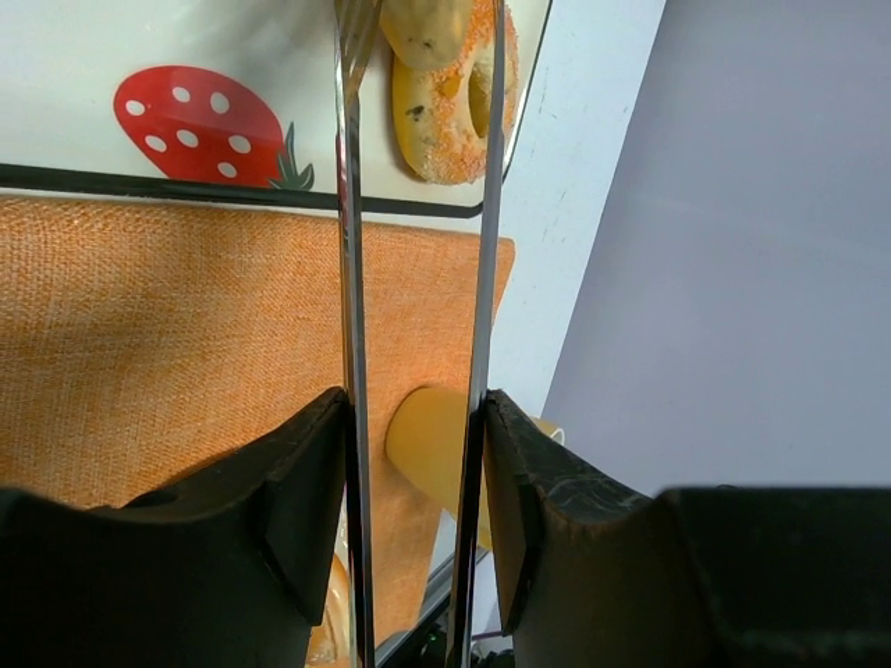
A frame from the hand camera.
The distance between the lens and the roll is 207 mm.
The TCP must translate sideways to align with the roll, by 4 mm to the right.
